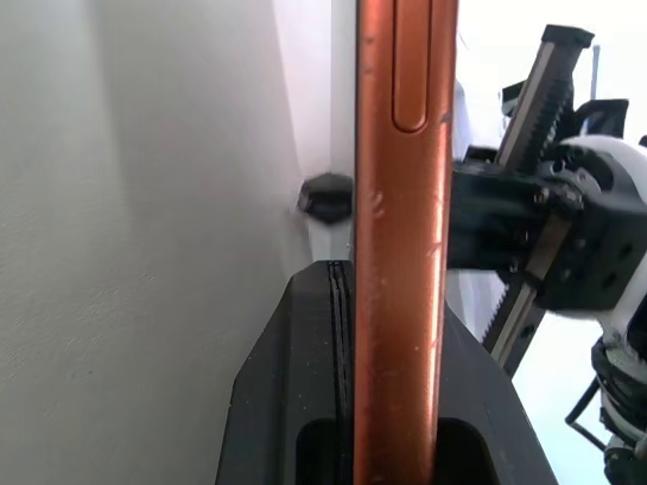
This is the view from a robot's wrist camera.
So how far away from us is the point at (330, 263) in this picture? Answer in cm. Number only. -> 8.4
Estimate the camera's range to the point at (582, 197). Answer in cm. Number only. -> 13.5
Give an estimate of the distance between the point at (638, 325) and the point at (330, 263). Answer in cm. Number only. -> 10.5
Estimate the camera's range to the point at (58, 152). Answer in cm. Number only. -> 8.2
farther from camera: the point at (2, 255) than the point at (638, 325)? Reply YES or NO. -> NO
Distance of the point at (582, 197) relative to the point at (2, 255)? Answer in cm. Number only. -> 14.1
